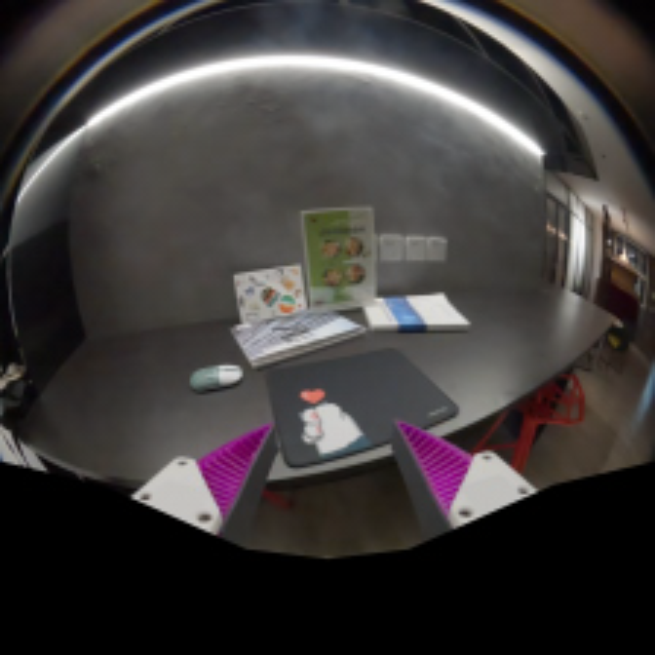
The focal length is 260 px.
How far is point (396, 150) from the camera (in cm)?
71.1
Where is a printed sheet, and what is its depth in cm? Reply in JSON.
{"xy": [273, 296], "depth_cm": 76.5}
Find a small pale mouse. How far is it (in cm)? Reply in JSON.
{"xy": [211, 375], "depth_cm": 45.3}
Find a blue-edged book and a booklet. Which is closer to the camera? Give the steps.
Blue-edged book: at (419, 311), depth ≈ 73.6 cm
Booklet: at (302, 334), depth ≈ 64.1 cm
Comparison: 64.1 < 73.6
Answer: booklet
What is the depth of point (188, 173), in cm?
58.7
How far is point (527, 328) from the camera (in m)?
0.670
